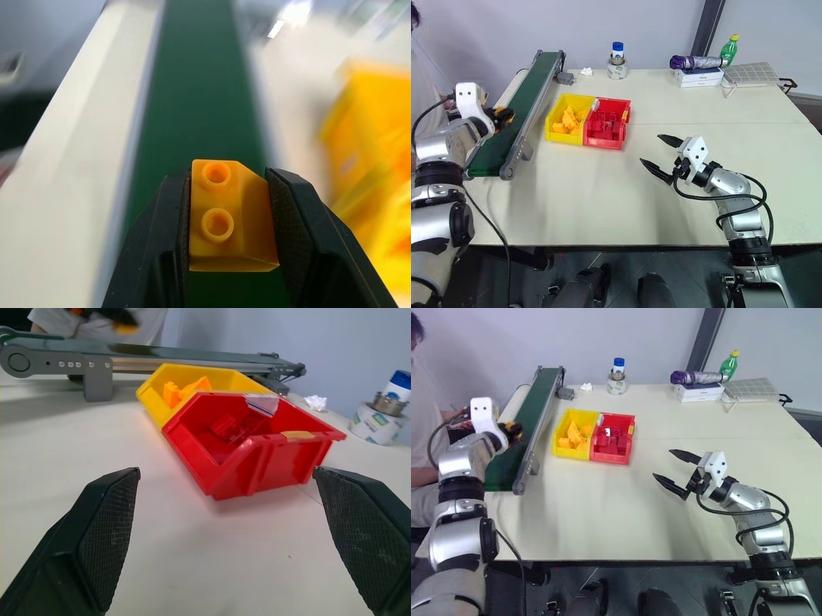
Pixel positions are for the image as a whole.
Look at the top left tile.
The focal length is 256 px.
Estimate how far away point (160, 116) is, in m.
0.171
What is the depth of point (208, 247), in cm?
8.0
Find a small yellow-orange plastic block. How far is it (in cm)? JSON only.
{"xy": [231, 222], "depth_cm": 8.1}
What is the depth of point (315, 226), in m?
0.063
